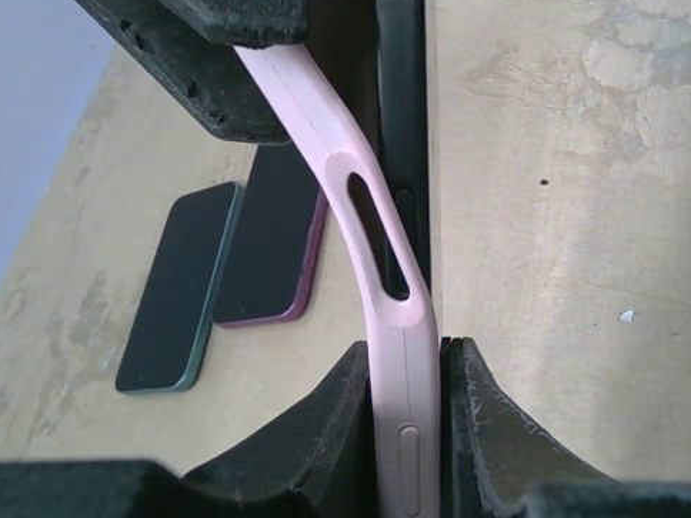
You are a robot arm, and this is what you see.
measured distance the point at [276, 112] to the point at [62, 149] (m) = 0.70
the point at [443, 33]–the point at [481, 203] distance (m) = 0.13
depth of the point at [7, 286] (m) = 0.62
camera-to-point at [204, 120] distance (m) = 0.10
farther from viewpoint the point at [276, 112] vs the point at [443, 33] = point at [443, 33]
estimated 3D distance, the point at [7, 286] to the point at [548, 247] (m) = 0.53
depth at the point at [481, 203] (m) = 0.30
